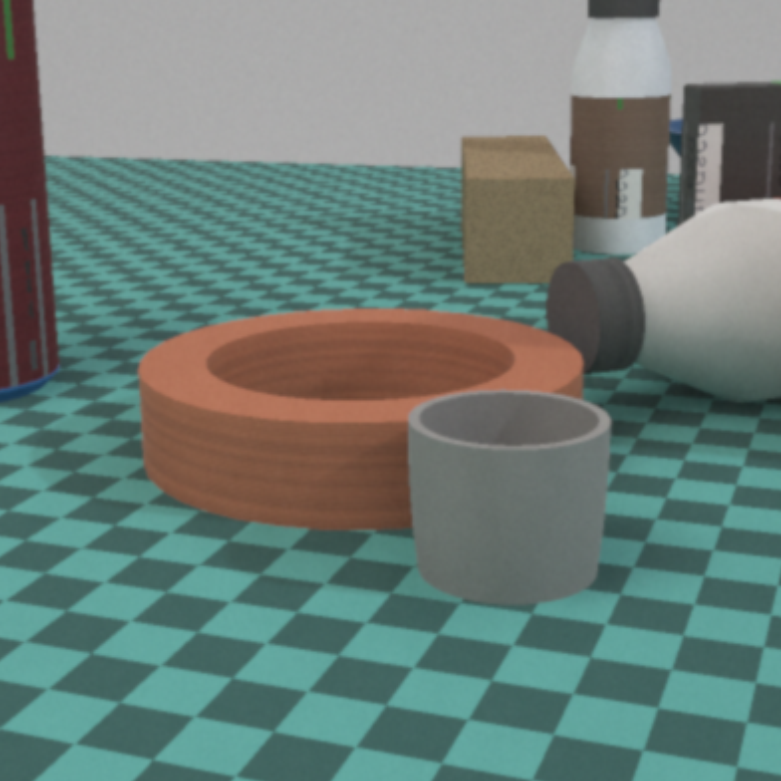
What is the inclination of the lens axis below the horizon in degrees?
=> 16 deg
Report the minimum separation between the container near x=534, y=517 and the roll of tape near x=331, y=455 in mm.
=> 7 mm
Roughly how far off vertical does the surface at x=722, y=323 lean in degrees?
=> 0 deg
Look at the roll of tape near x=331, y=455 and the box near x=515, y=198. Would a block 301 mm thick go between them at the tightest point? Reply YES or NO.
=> NO
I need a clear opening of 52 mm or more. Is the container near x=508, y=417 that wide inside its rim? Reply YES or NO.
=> NO
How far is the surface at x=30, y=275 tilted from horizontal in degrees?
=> 90 deg
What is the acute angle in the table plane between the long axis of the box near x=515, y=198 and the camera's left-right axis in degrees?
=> 88 deg
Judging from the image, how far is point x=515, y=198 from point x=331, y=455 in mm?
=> 261 mm
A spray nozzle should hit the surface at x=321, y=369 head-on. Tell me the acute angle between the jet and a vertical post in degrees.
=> 90 deg
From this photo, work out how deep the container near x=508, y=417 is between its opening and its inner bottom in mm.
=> 27 mm
